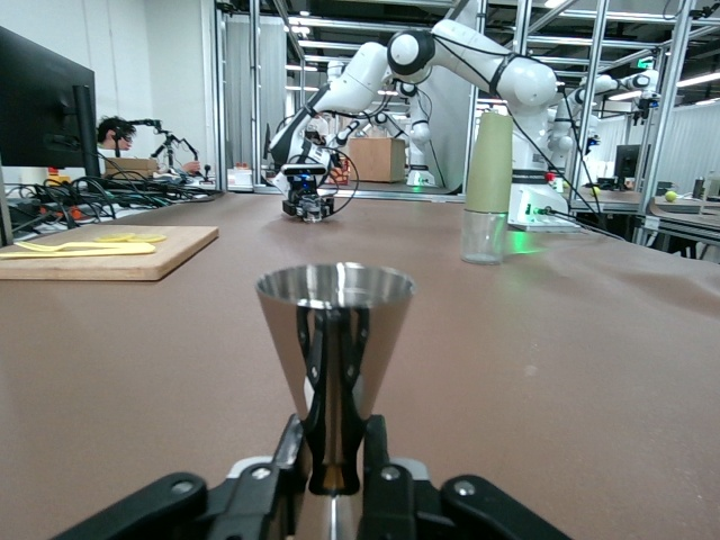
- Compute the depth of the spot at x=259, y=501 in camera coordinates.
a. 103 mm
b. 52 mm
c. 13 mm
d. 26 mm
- a
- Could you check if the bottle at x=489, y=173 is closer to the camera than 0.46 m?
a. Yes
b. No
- b
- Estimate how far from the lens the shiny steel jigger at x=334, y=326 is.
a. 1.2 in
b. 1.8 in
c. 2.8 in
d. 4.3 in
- d
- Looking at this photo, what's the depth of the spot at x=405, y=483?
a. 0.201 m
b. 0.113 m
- b
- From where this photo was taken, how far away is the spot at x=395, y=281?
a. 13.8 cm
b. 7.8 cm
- a
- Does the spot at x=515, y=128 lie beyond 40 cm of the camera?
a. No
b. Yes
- b
